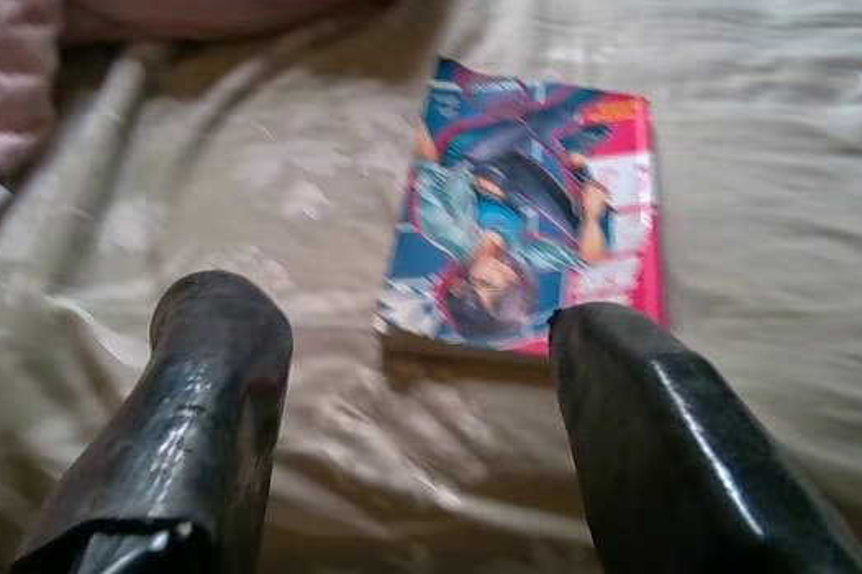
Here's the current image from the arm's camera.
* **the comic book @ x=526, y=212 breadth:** 14.0 centimetres
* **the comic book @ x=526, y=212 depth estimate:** 36.1 centimetres
